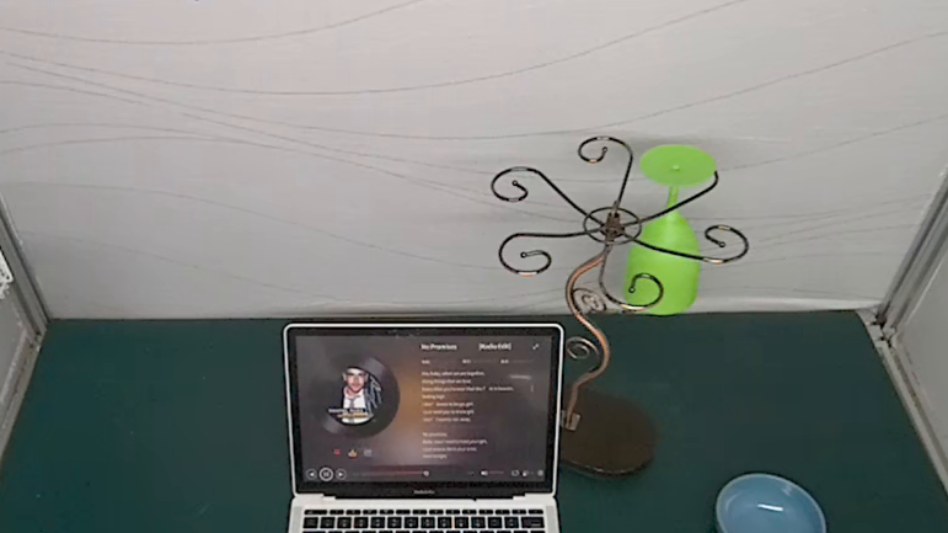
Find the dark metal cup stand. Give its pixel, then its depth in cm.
(605, 435), 107.3 cm
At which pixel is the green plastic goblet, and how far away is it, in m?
(663, 267), 0.969 m
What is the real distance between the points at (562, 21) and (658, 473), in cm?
52.4
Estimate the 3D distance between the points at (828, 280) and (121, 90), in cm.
94.8
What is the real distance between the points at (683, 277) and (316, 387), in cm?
42.3
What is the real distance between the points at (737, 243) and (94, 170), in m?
0.743
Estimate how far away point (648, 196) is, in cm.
91.8
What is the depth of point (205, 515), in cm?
103.6
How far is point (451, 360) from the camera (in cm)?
98.5
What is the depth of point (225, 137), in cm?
106.8
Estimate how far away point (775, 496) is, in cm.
100.9
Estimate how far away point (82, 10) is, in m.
0.939
